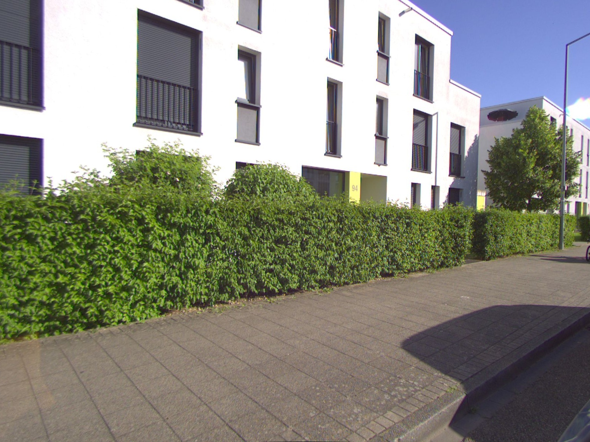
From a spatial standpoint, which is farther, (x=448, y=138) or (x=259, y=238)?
(x=448, y=138)

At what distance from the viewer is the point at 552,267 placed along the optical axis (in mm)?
9323

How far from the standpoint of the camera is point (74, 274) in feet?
13.3

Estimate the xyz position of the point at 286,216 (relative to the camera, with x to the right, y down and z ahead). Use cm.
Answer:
(-13, -8, 573)

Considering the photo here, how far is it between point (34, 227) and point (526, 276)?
889 centimetres

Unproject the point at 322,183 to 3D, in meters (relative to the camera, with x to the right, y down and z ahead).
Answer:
(1.00, -1.31, 13.06)

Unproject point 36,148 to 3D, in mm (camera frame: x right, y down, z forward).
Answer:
(-4736, -1277, 6891)

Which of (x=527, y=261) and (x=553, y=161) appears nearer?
(x=527, y=261)

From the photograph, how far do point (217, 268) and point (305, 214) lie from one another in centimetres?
168

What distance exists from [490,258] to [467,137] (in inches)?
307

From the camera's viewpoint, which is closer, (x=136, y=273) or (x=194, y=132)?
(x=136, y=273)

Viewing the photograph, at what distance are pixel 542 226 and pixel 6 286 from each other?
15646 millimetres

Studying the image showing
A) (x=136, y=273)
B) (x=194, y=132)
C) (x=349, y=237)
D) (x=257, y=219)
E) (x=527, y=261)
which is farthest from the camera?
(x=527, y=261)

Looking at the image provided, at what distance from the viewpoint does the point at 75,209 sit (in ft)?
13.2

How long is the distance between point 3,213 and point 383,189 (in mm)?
11571

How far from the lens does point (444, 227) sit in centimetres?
881

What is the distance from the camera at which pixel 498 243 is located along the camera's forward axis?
11012mm

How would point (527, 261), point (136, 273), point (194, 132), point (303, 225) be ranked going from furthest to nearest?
1. point (527, 261)
2. point (194, 132)
3. point (303, 225)
4. point (136, 273)

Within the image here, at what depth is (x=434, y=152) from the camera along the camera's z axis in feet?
49.7

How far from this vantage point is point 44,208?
376cm

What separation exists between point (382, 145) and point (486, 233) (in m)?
4.59

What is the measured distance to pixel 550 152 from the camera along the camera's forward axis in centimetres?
1572

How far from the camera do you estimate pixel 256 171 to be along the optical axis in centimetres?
706
